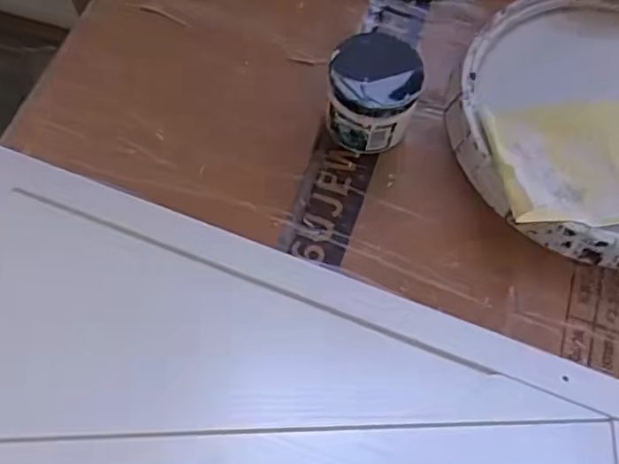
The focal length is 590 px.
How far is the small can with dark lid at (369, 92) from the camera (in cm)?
55.7
